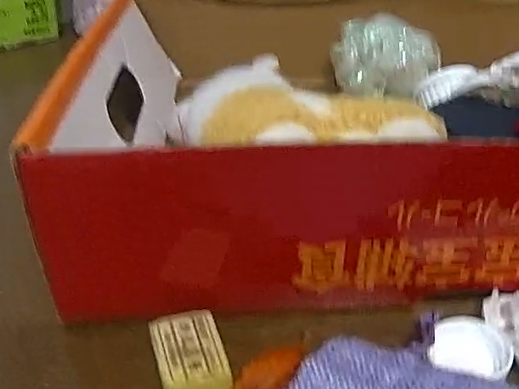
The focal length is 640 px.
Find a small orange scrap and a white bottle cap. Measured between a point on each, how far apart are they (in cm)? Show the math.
Small orange scrap: pixel (269, 368), depth ≈ 19.8 cm
White bottle cap: pixel (471, 349), depth ≈ 20.6 cm
Gap in the image plane ≈ 6.7 cm
Depth gap = 20.6 − 19.8 = 0.8 cm
Straight-line distance = √(gap in the image plane² + depth gap²) = √(6.7² + 0.8²) = 6.7 cm
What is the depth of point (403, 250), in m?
0.215
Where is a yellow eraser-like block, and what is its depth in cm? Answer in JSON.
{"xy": [188, 359], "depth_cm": 19.8}
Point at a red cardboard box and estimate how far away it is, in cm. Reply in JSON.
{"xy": [418, 226], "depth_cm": 20.9}
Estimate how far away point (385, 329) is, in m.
0.227
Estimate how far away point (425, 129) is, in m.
0.243
